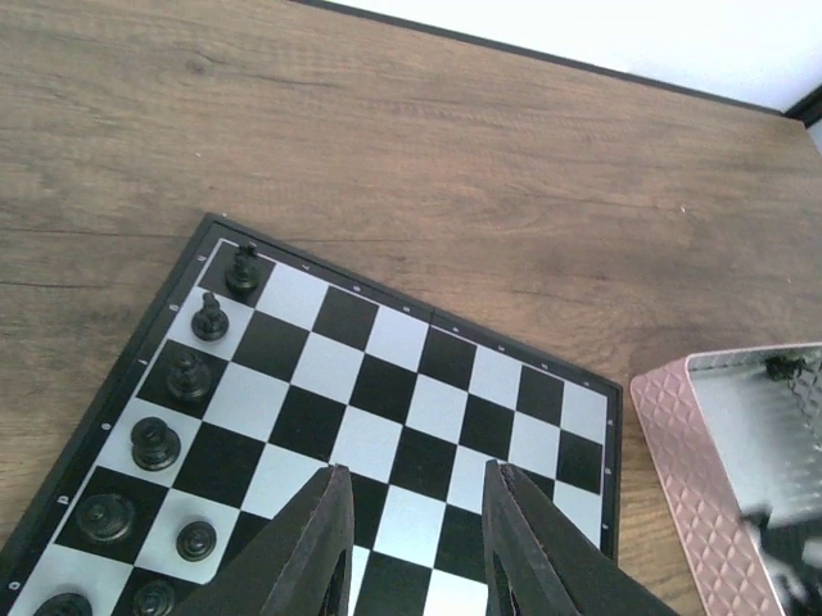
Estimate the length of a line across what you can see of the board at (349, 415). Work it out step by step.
Actual span ≈ 29.8 cm
Edges: (86, 415), (620, 415)
Apparent span = 620 - 86 = 534 px
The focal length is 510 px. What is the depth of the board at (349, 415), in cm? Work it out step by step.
Depth = focal length × actual span / apparent span = 510 × 29.8 / 534 = 28.5 cm
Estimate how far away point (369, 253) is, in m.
0.328
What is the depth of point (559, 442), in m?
0.300
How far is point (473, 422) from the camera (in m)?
0.285
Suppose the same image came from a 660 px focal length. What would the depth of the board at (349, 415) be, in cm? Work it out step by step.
Depth = focal length × actual span / apparent span = 660 × 29.8 / 534 = 36.8 cm
